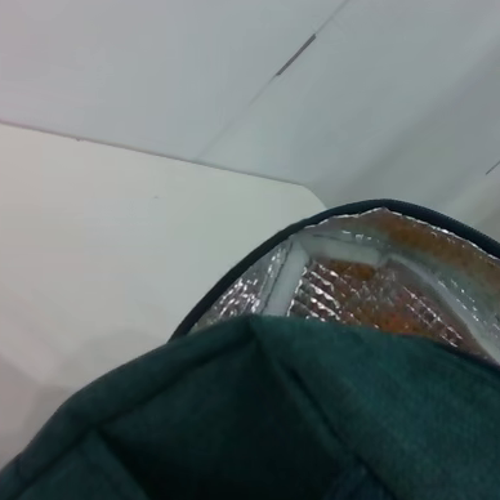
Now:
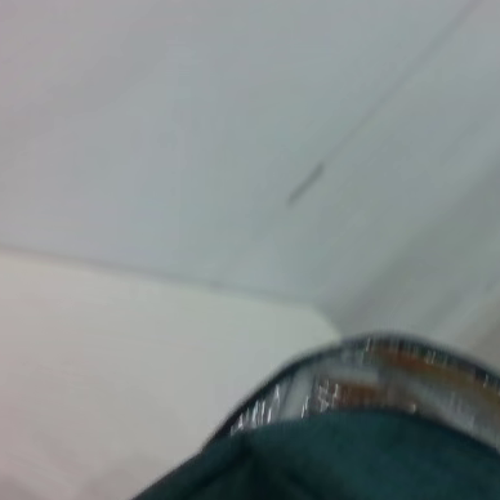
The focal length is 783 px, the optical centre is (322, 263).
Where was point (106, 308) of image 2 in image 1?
[73, 165]
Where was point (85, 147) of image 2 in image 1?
out of view
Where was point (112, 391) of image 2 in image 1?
[79, 254]
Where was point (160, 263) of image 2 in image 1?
[134, 118]
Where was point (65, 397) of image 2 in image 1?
[23, 260]
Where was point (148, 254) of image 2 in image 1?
[120, 107]
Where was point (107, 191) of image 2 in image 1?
[66, 30]
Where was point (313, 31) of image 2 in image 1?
out of view
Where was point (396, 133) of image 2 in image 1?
out of view
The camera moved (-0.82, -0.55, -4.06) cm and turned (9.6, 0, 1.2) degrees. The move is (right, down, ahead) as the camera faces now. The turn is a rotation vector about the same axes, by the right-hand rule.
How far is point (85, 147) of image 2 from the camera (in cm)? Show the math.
In image 1: out of view, so can't triangulate
Estimated depth: about 44.3 cm
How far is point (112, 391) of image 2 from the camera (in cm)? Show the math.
In image 1: (79, 254)
Lens distortion: small
Without the rotation = (79, 254) rotated by (-9.6, 0, -1.2) degrees = (77, 391)
Disparity in x = 77 - 112 = -35 px
Pixels from centre = 77 - 322 = -245 px
Depth = (focal length * move right - pixels from centre * move ahead) / disparity = (783 * (-0.82) - (-245) * (-4.06)) / (-35) = (-642.06 - 994.7) / (-35) = -1636.76 / (-35) = 46.8 cm
